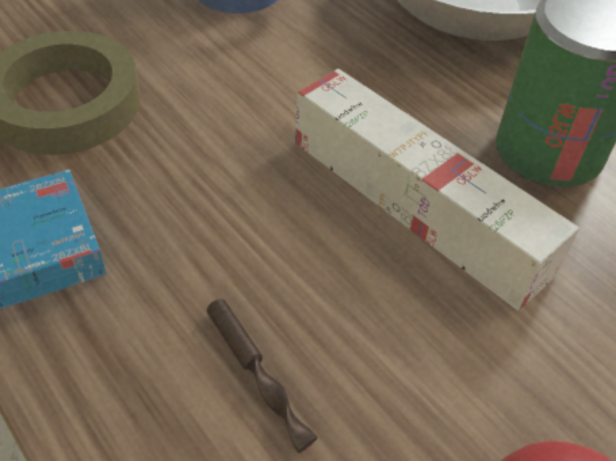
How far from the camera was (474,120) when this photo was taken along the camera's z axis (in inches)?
21.66

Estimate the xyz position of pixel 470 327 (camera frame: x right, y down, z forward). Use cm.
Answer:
(9.2, 5.5, 43.4)

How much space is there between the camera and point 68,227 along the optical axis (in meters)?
0.44

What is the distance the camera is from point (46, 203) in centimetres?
44.8

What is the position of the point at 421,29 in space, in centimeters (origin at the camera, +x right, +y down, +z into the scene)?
(9.3, -16.4, 62.1)

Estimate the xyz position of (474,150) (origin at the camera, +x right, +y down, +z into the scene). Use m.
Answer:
(0.115, -0.055, 0.530)

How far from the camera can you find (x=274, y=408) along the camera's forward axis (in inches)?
15.38

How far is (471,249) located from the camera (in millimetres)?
444

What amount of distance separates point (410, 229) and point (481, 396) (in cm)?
11.8

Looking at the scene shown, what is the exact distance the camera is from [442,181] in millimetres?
444

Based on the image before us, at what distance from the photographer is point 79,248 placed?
0.43 meters

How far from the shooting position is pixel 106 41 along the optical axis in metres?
0.56

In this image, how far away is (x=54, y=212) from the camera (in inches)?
17.47
